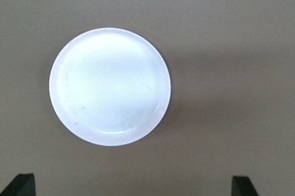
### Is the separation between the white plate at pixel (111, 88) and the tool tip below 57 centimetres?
Yes

